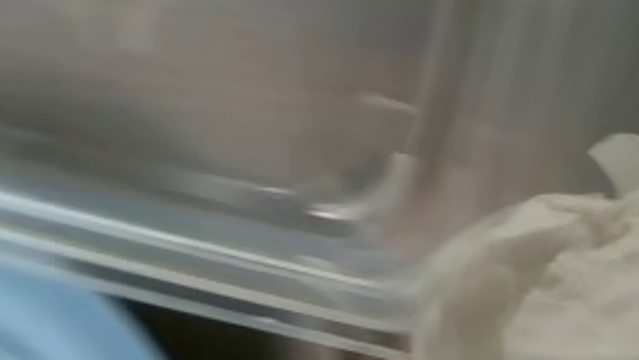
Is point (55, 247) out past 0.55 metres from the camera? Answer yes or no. no
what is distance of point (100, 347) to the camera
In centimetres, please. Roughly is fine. 20
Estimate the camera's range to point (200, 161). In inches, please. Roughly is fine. 9
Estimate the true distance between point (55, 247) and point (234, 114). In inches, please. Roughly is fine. 3
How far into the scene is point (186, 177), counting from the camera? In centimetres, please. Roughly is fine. 22
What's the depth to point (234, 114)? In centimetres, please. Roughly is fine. 22
